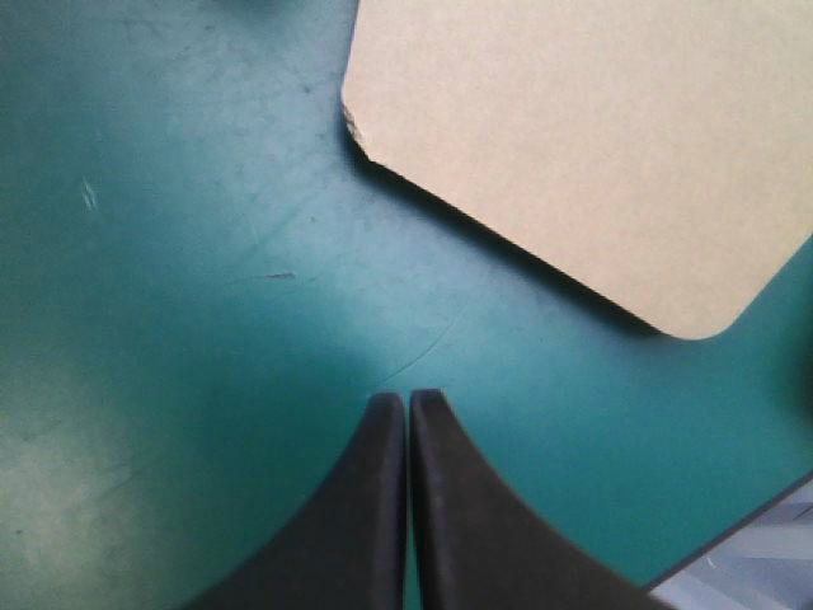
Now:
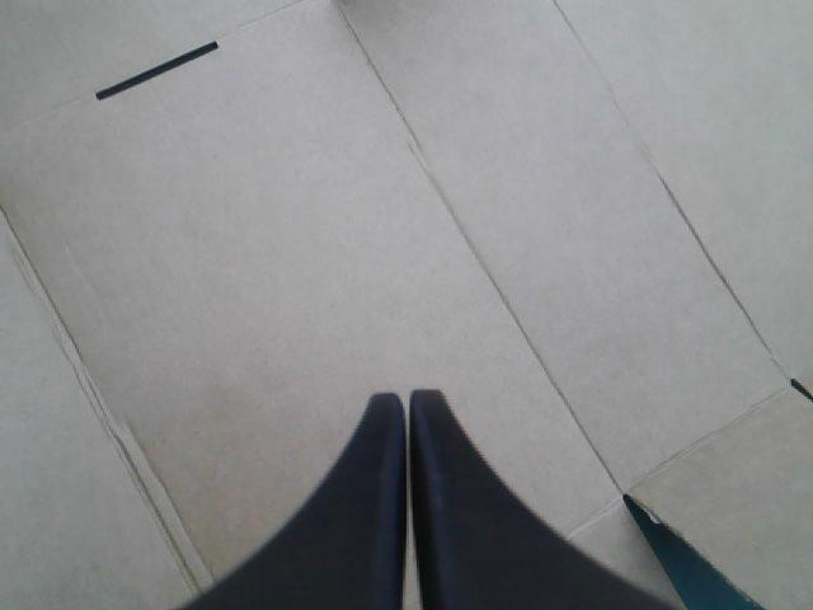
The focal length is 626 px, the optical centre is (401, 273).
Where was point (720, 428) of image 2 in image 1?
out of view
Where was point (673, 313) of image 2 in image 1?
out of view
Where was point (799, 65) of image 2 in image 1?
out of view
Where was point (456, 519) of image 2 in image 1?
on the gripper
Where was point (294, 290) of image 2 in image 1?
out of view
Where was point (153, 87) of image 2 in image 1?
out of view
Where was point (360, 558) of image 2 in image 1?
on the gripper
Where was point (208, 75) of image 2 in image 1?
out of view
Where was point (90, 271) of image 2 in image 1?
out of view
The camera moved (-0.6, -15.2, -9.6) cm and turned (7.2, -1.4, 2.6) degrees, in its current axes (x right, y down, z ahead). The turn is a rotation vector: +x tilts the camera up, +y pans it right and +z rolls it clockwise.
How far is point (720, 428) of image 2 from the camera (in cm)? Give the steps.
Match in image 1: out of view, so can't triangulate
Estimated depth: about 30.5 cm
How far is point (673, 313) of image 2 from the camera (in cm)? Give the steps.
Match in image 1: out of view, so can't triangulate
Estimated depth: about 31.3 cm
